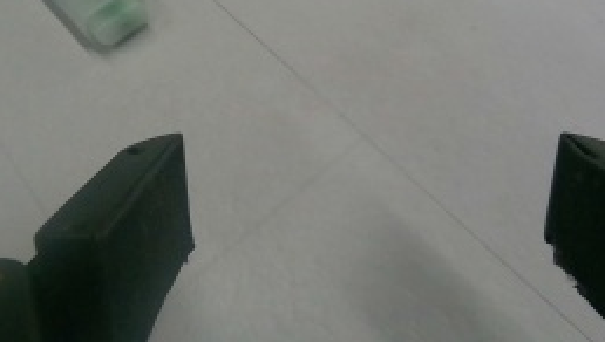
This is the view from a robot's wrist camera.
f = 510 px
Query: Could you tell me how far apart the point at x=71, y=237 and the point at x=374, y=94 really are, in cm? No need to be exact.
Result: 13 centimeters
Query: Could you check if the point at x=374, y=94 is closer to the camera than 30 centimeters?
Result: Yes
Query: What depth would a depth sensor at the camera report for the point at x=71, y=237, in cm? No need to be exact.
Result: 7 centimeters
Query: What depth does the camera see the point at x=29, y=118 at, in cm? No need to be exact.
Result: 18 centimeters
